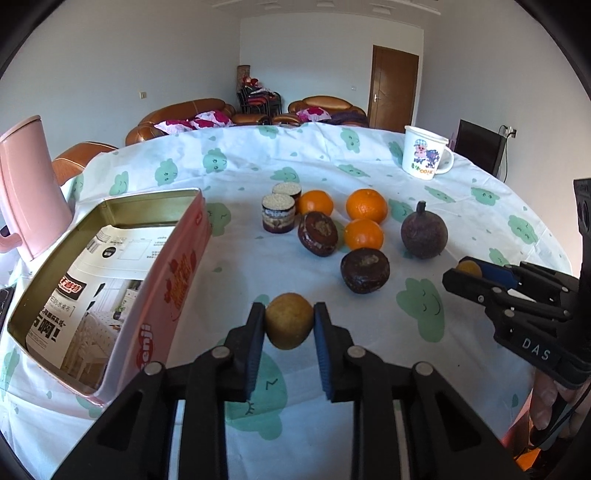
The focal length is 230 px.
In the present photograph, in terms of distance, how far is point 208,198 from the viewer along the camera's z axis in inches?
10.97

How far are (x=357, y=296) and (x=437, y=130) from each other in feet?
12.89

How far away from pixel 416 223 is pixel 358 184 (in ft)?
0.49

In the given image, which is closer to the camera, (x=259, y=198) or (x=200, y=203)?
(x=200, y=203)

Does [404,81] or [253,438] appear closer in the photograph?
[253,438]

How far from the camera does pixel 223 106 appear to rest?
2.97m

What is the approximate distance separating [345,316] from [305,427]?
0.271ft

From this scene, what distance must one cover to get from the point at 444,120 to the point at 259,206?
3712 millimetres

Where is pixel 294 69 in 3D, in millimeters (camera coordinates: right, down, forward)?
(109, -3467, 3239)

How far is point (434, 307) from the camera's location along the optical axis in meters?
0.16

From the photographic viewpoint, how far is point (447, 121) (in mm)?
2292

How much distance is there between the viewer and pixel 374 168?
0.40 metres

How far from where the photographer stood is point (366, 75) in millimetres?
3029

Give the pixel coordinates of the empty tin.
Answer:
(155, 259)

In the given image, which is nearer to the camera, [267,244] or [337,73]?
[267,244]

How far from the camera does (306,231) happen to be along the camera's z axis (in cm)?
19.2

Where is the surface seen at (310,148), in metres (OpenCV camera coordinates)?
(0.041, -0.204, 0.407)

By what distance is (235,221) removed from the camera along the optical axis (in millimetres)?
240
